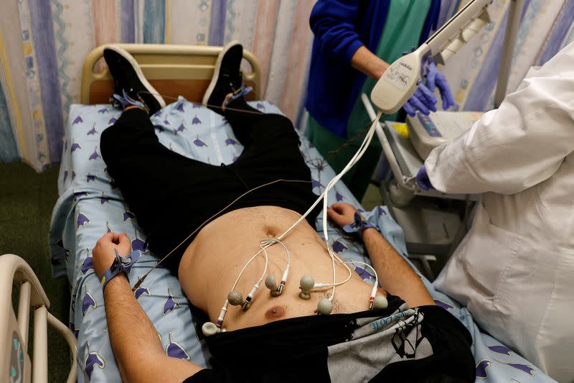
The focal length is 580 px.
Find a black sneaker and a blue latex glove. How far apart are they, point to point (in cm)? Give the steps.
Black sneaker: at (226, 78), depth: about 221.4 cm
Blue latex glove: at (440, 84), depth: about 181.7 cm
Difference across the image: about 71.5 cm
Depth difference = 221.4 - 181.7 = 39.7 cm
Distance = sqrt(difference across the image^2 + depth difference^2) = sqrt(71.5^2 + 39.7^2) = 81.8 cm
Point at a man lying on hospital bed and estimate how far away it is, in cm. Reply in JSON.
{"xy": [253, 253], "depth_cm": 150.7}
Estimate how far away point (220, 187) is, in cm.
169.2
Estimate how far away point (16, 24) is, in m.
1.977
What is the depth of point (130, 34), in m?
2.146
